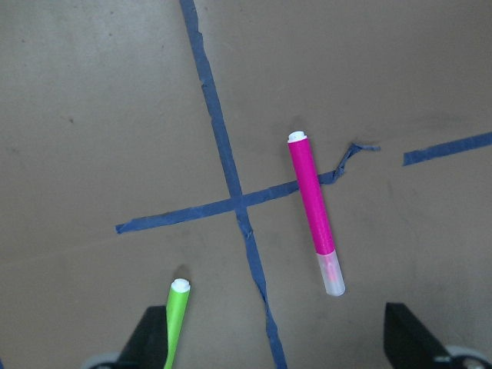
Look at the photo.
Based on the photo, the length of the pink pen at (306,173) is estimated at 14cm.
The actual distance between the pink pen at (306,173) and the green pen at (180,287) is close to 14cm.
